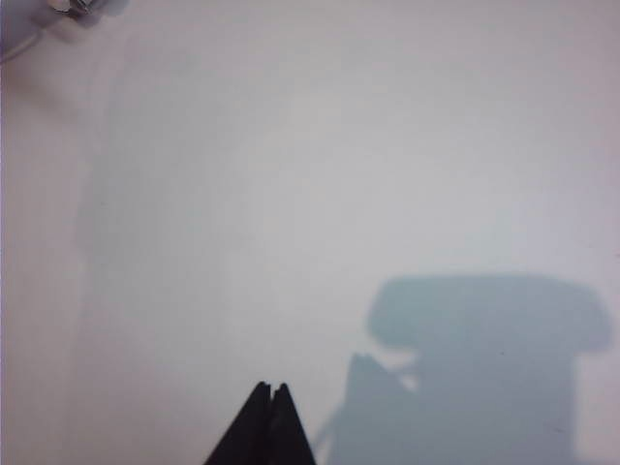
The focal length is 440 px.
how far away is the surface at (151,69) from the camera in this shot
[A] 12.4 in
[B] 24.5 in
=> [A] 12.4 in
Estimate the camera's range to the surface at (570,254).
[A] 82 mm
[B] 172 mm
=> [B] 172 mm
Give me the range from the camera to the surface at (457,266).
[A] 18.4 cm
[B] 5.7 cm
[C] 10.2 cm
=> [A] 18.4 cm
